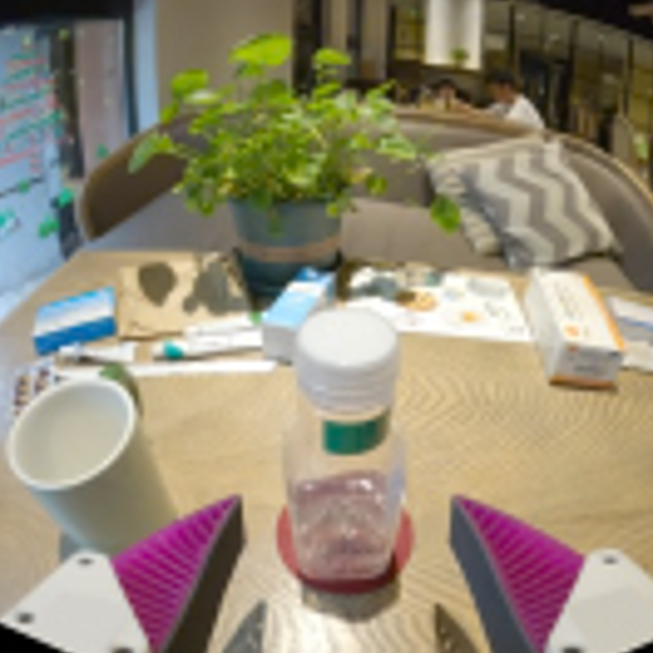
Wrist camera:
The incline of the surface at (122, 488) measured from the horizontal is 89°.
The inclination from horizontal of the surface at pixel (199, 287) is 27°.
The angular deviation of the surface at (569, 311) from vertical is 89°.
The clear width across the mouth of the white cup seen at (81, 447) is 0.080 m.
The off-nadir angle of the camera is 56°.
